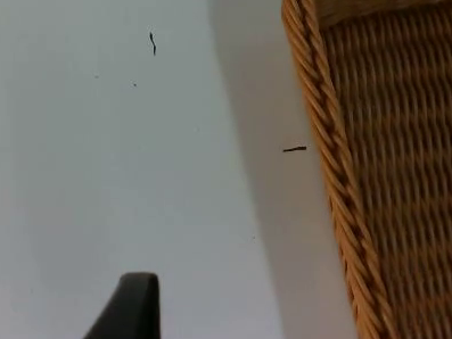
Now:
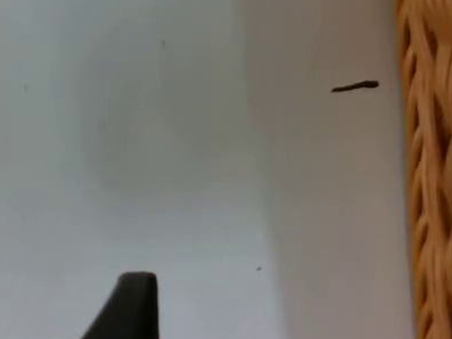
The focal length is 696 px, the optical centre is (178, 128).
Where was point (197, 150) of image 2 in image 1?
[218, 178]
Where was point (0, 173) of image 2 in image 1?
[127, 186]
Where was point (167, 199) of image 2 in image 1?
[205, 201]
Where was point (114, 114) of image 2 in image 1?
[178, 160]
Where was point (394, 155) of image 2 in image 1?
[320, 184]
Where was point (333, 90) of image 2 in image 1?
[284, 151]
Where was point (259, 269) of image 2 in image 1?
[253, 238]
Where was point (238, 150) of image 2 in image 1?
[238, 179]
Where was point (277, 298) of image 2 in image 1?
[264, 255]
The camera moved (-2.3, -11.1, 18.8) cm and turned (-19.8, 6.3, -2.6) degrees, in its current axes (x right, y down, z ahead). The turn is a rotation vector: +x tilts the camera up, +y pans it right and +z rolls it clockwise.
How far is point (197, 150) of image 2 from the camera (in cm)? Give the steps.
In image 1: (218, 178)
Lens distortion: small
Corrected for the turn = (218, 178) rotated by (19.8, -6.3, 2.6) degrees = (144, -68)
Parallax in y = -68 − 150 = -218 px
Pixels from centre = -68 − 128 = -196 px
Depth = (focal length × move down − pixels from centre × move ahead) / parallax = (696 × (-11.1) − (-196) × 18.8) / (-218) = (-7725.6 − (-3684.8)) / (-218) = -4040.8 / (-218) = 18.5 cm
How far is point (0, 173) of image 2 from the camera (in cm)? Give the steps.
In image 1: (127, 186)
Lens distortion: small
Corrected for the turn = (127, 186) rotated by (19.8, -6.3, 2.6) degrees = (48, -64)
Parallax in y = -64 − 173 = -237 px
Pixels from centre = -64 − 128 = -192 px
Depth = (focal length × move down − pixels from centre × move ahead) / parallax = (696 × (-11.1) − (-192) × 18.8) / (-237) = (-7725.6 − (-3609.6)) / (-237) = -4116 / (-237) = 17.4 cm
